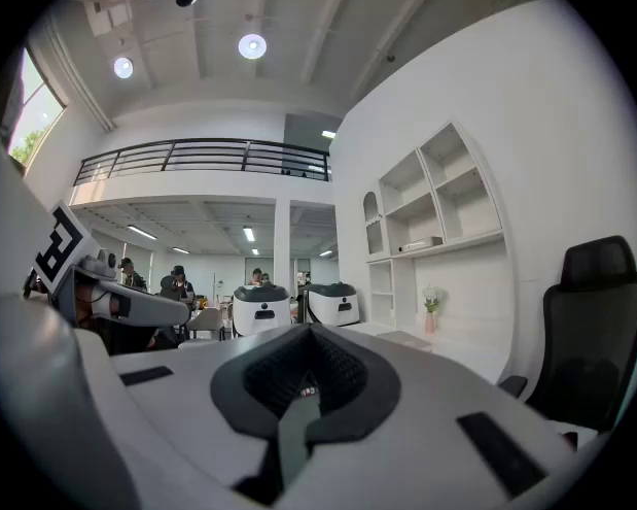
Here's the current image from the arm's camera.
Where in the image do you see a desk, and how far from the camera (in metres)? x=437, y=345, 0.63 metres
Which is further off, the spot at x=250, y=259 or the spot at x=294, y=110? spot at x=250, y=259
